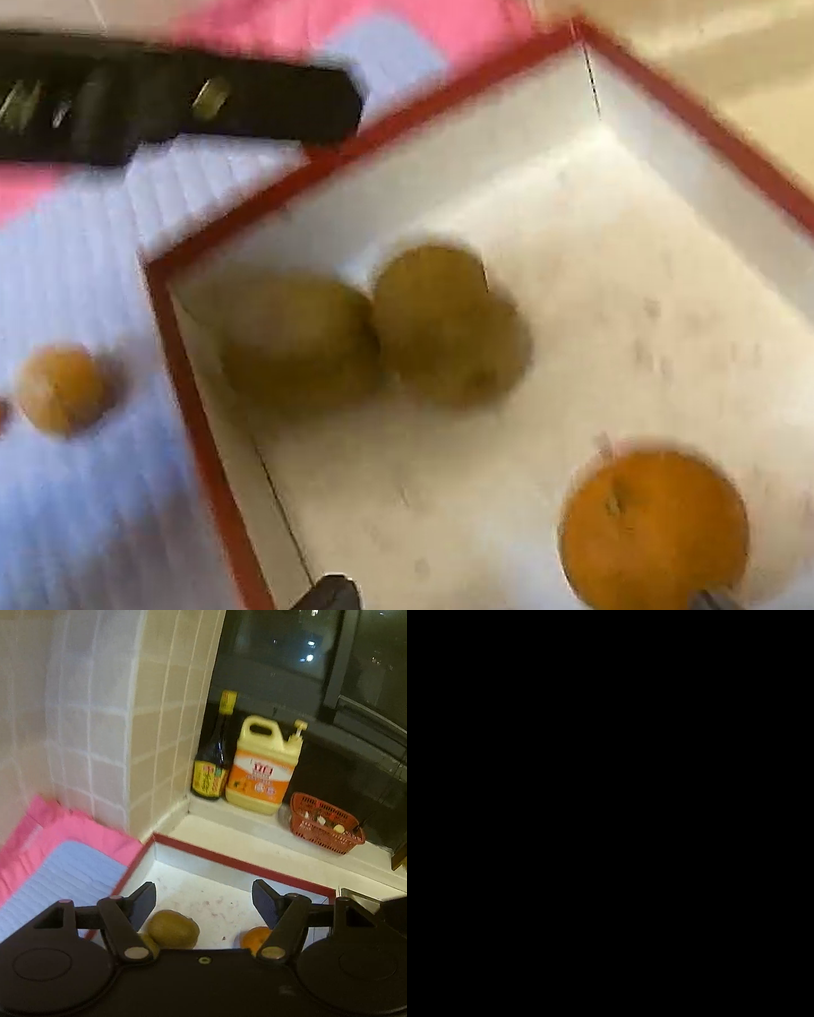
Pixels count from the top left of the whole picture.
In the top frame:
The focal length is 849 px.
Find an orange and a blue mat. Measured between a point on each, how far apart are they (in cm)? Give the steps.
Orange: at (649, 534), depth ≈ 23.8 cm
Blue mat: at (71, 499), depth ≈ 34.0 cm
Gap across the image ≈ 24.2 cm
Depth gap = 34.0 - 23.8 = 10.2 cm
Straight-line distance = sqrt(gap across the image^2 + depth gap^2) = sqrt(24.2^2 + 10.2^2) = 26.3 cm
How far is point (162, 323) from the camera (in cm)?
31.8
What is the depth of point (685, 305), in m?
0.338
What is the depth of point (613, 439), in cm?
31.3
